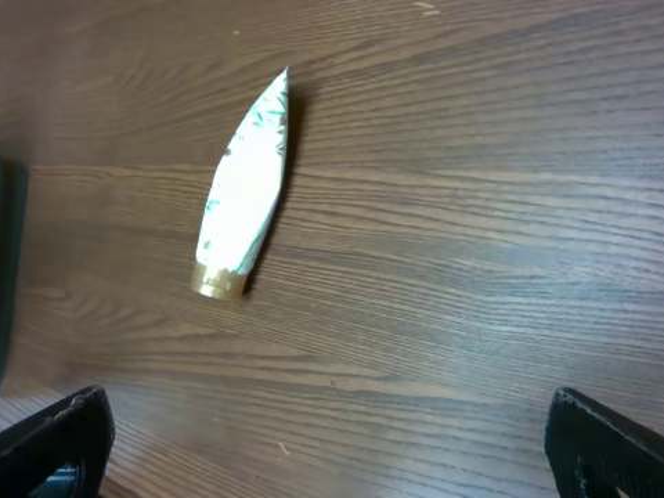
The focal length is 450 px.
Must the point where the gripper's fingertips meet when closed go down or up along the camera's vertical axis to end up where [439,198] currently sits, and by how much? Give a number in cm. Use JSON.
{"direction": "up", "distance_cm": 7.4}

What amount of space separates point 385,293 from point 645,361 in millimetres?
176

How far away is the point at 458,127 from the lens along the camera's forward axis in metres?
0.352

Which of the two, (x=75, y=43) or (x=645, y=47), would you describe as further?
(x=75, y=43)

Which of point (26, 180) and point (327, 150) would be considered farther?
point (26, 180)

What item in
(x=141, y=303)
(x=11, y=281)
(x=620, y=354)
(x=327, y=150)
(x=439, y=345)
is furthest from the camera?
(x=11, y=281)

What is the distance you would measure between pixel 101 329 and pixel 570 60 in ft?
1.743

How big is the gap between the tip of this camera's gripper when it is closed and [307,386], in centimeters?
29.9

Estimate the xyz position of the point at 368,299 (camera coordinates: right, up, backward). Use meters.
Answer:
(0.030, -0.041, -0.367)

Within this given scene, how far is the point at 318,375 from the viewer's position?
0.379 meters

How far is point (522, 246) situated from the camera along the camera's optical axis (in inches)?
12.53

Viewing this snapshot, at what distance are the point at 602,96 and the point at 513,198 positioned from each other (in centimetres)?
8.9

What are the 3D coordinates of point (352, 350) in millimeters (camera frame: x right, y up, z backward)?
(16, -83, -368)

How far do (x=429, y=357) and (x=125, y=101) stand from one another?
477mm

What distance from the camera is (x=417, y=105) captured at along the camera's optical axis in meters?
0.370

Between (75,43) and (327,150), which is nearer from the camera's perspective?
(327,150)

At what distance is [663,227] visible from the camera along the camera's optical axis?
0.924ft

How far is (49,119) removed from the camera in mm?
632

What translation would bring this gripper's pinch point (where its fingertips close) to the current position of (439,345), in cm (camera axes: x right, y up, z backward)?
(8.1, -3.7, -24.1)

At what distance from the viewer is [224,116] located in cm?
47.0

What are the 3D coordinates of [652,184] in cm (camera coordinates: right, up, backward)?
(20.5, 4.1, -28.7)

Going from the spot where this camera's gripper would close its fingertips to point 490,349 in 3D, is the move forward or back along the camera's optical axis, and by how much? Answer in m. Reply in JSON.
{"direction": "forward", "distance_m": 0.224}

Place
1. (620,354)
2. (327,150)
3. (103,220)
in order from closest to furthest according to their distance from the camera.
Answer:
(620,354) < (327,150) < (103,220)

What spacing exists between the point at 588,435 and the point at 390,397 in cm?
27.9

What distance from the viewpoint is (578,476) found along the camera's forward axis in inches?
3.33

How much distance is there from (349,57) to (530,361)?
296mm

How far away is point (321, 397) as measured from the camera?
1.231ft
